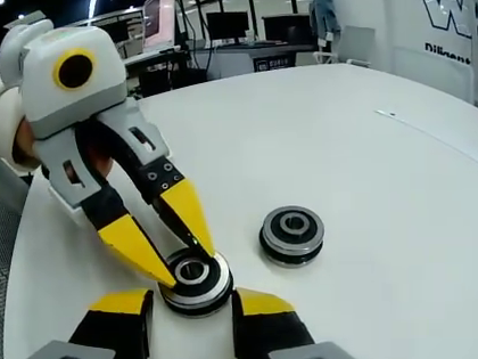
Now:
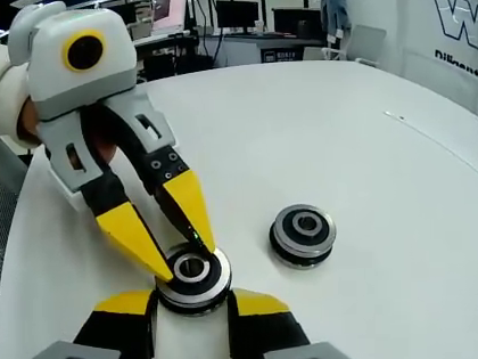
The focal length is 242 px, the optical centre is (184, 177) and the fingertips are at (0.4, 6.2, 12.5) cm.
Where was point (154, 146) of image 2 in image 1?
[149, 158]
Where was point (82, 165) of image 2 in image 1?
[80, 180]
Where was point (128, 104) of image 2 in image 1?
[120, 117]
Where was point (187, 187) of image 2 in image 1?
[184, 196]
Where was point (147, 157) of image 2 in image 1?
[143, 169]
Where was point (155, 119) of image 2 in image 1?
[148, 130]
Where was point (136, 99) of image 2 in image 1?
[128, 112]
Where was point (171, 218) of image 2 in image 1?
[170, 226]
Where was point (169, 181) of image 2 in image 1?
[166, 191]
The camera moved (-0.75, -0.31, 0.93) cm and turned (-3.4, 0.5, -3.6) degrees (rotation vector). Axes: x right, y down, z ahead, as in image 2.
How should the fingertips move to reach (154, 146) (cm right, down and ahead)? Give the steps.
Same point in image 1: (149, 158)
Lens distortion: too large to triangulate
Estimated depth ≈ 14.3 cm
Right of the camera = (x − centre x) × depth / focal length = (154 − 184) × 14.3 / 242 = -1.8 cm
Down from the camera = (y − centre y) × depth / focal length = (146 − 177) × 14.3 / 242 = -1.8 cm
From the fingertips = (right, down, depth) − fingertips = (-1.8, -1.8, 14.3) − (0.4, 6.2, 12.5) = (-2.2, -8.0, 1.8) cm
Between the fingers? no
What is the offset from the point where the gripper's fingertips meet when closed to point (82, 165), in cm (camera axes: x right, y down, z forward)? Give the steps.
Same point in image 1: (80, 180)
Lens distortion: small
Without the rotation = (80, 180) rotated by (3.4, -0.5, 3.6) degrees = (78, 159)
Shift in y = 159 − 165 = -6 px, too small to triangulate
Estimated depth ≈ 13.1 cm
Right of the camera ≈ -5.9 cm
Down from the camera ≈ -0.7 cm
From the fingertips = (right, down, depth) − fingertips = (-5.9, -0.7, 13.1) − (0.4, 6.2, 12.5) = (-6.3, -6.9, 0.6) cm
Between the fingers? no
